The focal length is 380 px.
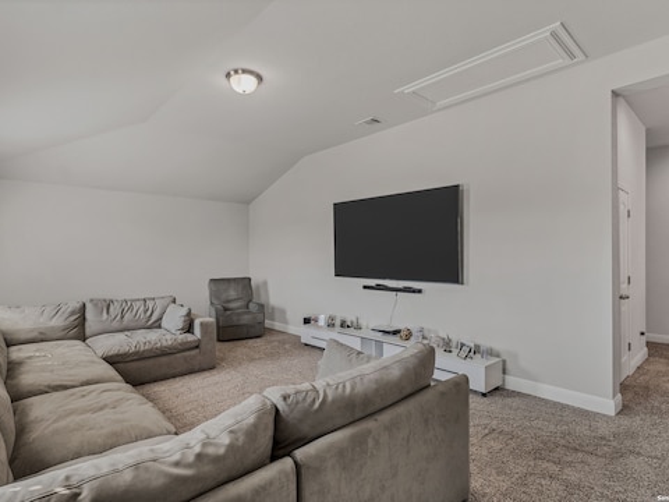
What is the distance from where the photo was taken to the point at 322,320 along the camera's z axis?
16.8 feet

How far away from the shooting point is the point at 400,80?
3.25 metres

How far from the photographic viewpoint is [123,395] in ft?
7.49

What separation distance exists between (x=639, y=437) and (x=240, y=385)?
3.11 metres

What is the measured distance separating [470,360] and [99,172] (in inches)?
197

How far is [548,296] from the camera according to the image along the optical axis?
3400mm

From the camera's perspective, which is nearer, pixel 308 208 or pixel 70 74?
pixel 70 74

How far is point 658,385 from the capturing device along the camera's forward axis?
366 cm

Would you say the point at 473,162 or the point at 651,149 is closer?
the point at 473,162

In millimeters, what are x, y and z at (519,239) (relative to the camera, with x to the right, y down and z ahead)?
(1677, -108, 3576)

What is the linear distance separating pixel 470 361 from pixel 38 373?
11.3 ft

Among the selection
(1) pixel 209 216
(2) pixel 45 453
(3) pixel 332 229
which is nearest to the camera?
(2) pixel 45 453

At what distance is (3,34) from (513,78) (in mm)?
3474

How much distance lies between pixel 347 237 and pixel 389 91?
2.00m

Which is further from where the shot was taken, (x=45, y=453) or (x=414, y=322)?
(x=414, y=322)

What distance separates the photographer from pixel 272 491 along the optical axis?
107 centimetres

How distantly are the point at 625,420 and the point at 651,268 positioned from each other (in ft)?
11.6

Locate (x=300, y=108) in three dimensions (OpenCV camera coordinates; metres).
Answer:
(-0.35, -1.44, 3.82)

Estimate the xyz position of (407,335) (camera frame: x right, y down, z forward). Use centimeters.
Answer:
(78, 92, 418)

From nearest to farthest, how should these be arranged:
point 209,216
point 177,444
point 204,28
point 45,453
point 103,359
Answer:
point 177,444
point 45,453
point 204,28
point 103,359
point 209,216

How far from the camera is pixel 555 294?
336 centimetres

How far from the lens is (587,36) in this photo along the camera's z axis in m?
2.74

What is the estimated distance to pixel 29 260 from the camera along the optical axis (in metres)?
4.75
